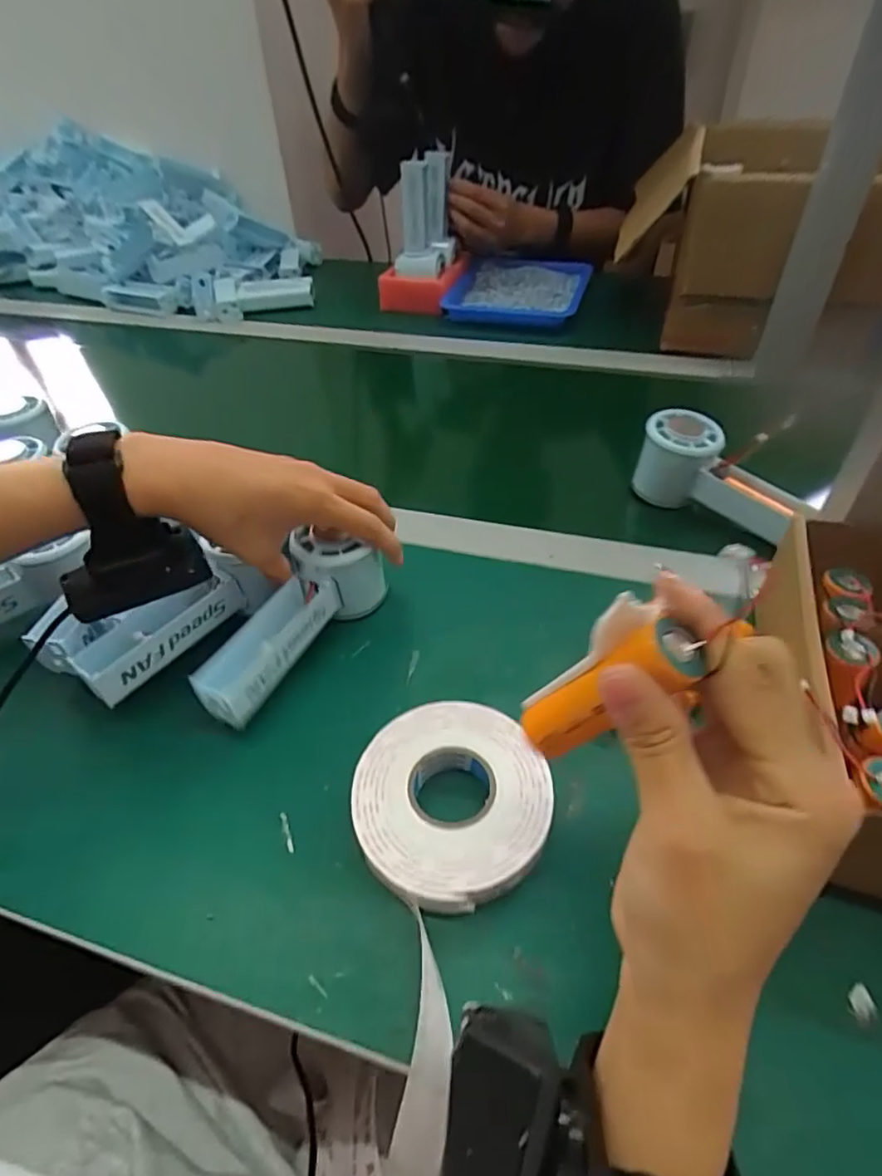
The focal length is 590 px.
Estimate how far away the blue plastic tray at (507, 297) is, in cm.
82.8
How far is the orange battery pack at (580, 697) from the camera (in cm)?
19.8
